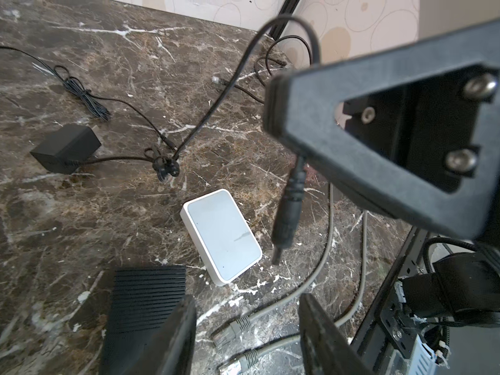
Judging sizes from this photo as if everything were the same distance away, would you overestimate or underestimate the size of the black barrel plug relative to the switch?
overestimate
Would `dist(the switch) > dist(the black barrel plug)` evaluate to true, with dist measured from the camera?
yes
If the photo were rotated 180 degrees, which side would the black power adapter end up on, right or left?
right
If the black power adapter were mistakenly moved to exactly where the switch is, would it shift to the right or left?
right
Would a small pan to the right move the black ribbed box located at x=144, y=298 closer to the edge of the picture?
yes
